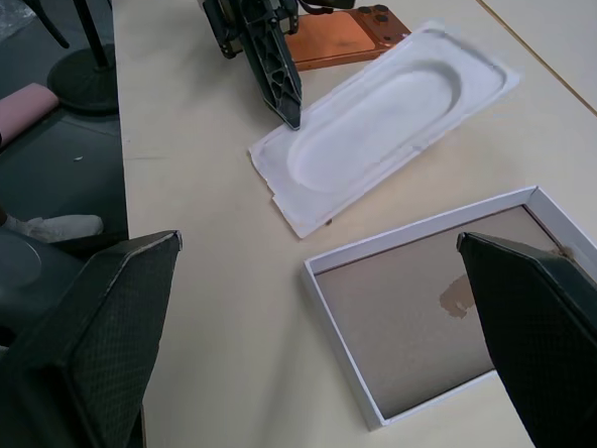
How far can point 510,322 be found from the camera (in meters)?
0.078

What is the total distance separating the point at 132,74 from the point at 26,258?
0.195m

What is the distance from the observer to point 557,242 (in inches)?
10.22

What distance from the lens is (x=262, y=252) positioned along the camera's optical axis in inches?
9.80

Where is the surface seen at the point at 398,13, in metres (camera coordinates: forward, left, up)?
(0.433, -0.110, 0.231)

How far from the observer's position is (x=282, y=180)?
279 millimetres

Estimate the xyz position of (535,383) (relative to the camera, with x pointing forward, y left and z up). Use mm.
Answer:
(70, -42, -28)

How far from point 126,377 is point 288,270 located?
6.99 inches

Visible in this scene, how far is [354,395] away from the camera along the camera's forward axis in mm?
199

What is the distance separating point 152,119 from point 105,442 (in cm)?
29.0

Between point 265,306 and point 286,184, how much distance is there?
0.090 meters

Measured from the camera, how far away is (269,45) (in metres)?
0.274

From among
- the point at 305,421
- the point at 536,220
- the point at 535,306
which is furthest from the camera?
the point at 536,220

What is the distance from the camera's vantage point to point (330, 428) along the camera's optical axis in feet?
0.627

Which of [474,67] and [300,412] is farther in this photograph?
[474,67]

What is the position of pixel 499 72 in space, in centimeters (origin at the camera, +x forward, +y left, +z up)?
(27.2, -13.8, 10.4)

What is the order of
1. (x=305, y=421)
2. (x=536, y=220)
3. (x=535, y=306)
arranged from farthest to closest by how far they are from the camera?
(x=536, y=220) → (x=305, y=421) → (x=535, y=306)

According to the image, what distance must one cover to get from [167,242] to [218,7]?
9.29 inches

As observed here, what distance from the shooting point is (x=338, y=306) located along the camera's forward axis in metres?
0.226

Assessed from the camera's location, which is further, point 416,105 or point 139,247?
point 416,105

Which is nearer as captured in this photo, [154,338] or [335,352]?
[154,338]

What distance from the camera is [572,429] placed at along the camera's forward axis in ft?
0.201

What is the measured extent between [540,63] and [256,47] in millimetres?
289
